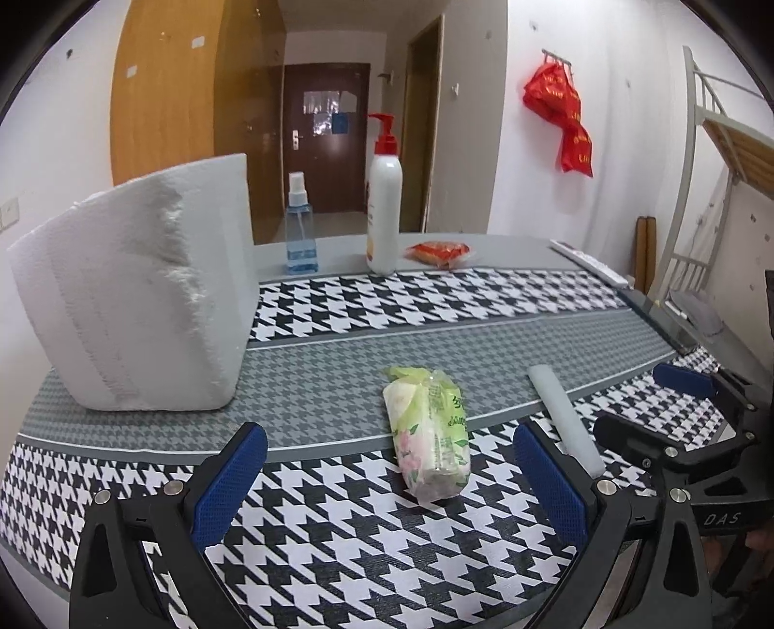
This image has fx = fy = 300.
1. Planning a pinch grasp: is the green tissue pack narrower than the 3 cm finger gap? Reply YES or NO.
NO.
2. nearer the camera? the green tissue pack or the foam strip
The green tissue pack.
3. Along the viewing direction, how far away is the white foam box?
~11.9 cm.
